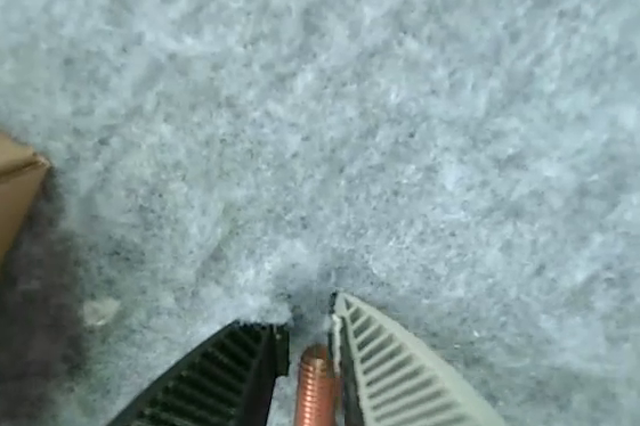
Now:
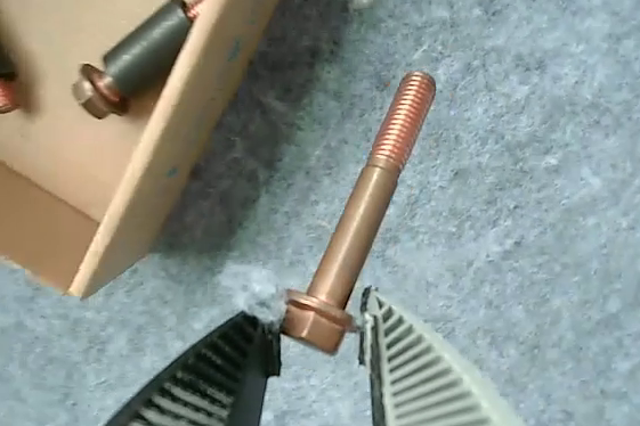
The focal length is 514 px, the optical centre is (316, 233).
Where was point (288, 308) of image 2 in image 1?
moved
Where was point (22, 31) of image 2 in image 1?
out of view
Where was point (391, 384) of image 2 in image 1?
on the gripper
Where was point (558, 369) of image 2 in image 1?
out of view
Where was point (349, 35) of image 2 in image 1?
[92, 346]
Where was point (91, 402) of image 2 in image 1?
out of view
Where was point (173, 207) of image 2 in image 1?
out of view
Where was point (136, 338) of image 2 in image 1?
out of view
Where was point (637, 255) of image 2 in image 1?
out of view
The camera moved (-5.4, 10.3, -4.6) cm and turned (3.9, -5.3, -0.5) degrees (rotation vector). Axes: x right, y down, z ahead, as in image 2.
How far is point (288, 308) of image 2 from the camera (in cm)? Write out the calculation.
Same point in image 1: it moved, so can't triangulate
Depth by eye ≈ 12.2 cm
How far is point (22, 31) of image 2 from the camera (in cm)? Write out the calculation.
Same point in image 1: out of view, so can't triangulate
Depth by eye ≈ 18.9 cm
